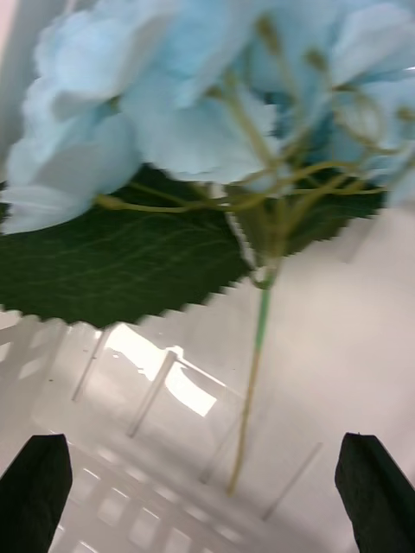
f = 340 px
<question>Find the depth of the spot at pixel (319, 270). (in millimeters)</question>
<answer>192 mm.</answer>
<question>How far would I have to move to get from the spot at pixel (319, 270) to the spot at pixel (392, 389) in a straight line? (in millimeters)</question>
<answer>82 mm.</answer>
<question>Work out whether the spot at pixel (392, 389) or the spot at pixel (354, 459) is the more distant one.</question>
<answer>The spot at pixel (392, 389).</answer>
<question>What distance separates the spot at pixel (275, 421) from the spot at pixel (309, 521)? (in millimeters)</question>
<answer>74 mm.</answer>
